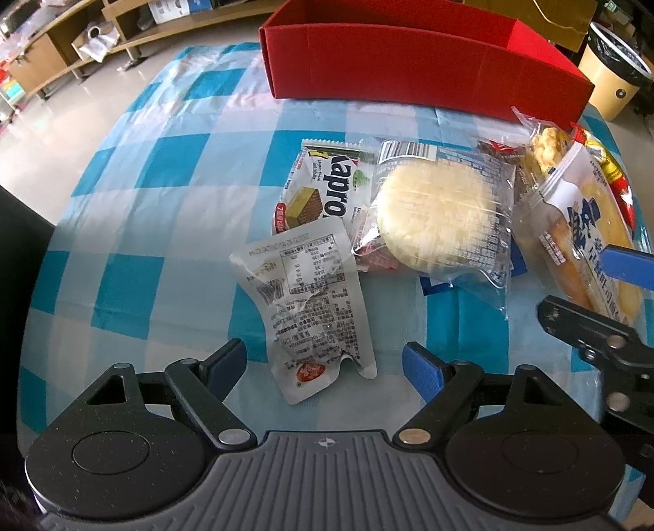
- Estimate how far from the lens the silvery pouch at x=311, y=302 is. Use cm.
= 15.4
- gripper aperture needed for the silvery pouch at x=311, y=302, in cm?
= 5.6
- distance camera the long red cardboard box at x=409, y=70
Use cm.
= 19.2
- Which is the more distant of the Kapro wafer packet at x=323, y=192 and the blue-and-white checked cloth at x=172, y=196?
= blue-and-white checked cloth
